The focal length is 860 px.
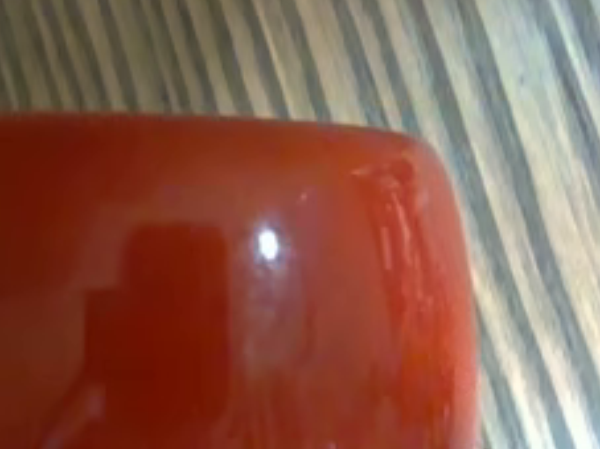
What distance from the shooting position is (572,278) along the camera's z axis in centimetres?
17.9

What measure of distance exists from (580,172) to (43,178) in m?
0.14

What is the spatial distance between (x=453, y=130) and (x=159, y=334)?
0.12m

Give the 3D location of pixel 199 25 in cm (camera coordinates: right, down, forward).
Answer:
(-1.9, -3.7, 15.8)

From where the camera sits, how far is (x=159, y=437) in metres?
0.06

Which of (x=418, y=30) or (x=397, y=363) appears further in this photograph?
(x=418, y=30)

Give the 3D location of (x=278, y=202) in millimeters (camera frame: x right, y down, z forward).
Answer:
(-2, -2, 68)

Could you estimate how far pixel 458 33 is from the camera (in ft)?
0.56

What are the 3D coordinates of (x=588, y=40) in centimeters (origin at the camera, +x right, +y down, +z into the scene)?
(5.5, -3.6, 17.8)

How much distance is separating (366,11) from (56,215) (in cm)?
11.4

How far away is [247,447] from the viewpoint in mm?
65

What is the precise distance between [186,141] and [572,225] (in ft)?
0.42

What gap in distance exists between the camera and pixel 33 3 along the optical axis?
5.83 inches

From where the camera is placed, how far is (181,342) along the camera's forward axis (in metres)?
0.06

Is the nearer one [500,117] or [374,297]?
[374,297]

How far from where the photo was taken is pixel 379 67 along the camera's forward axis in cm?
16.7

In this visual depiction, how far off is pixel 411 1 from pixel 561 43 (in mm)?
31

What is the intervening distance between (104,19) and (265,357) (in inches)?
4.11

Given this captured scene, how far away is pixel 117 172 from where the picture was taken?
0.06 metres

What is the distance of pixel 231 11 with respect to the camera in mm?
159

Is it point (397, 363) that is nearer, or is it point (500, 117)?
point (397, 363)
